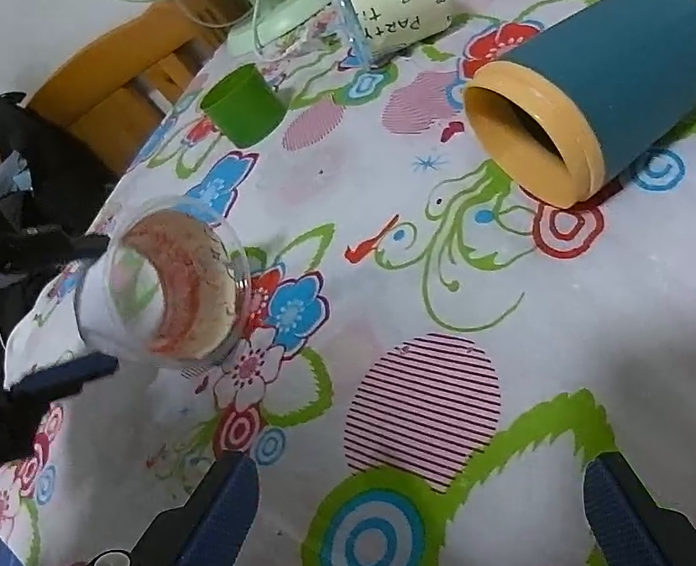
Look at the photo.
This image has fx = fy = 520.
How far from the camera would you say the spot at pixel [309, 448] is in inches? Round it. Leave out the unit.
7
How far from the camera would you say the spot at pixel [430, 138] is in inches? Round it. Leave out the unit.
10
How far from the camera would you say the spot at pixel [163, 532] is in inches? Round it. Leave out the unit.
3
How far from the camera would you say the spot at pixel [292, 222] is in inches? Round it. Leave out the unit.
11
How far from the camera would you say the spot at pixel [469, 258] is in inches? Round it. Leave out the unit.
8
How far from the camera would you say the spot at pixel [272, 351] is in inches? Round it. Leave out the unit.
9
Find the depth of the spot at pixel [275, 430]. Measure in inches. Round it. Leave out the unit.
8
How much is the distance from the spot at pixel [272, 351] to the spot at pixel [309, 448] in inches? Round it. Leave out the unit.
2
